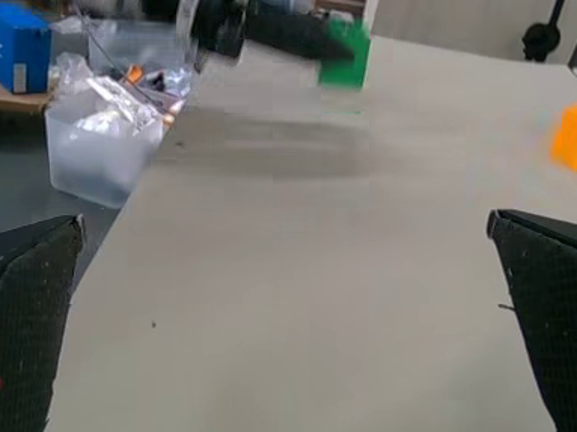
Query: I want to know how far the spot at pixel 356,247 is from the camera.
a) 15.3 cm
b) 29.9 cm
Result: b
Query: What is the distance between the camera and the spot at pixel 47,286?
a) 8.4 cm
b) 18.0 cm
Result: a
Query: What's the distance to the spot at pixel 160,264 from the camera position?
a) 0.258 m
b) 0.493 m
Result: a
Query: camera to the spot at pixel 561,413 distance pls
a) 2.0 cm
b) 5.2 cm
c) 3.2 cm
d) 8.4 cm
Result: d
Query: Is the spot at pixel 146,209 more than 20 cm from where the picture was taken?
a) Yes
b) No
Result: a
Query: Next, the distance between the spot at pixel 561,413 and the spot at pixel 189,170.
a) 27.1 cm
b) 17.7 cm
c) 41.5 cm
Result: a
